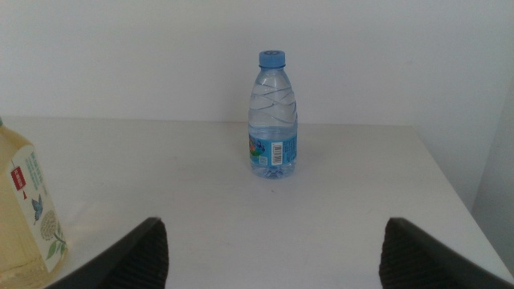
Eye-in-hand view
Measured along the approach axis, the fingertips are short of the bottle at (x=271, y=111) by 34 centimeters.
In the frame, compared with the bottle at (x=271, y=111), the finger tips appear lower.
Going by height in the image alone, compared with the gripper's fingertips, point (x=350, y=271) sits lower.
